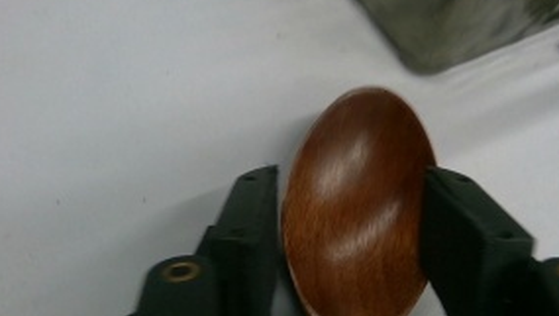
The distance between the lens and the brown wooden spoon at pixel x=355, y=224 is 94 mm.
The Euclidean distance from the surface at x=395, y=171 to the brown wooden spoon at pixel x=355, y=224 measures 16 mm.
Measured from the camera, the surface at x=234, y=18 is 161 mm away.
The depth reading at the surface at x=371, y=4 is 157 mm.
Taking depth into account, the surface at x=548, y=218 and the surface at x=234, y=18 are 127 mm apart.
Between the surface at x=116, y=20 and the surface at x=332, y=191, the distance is 106 mm.
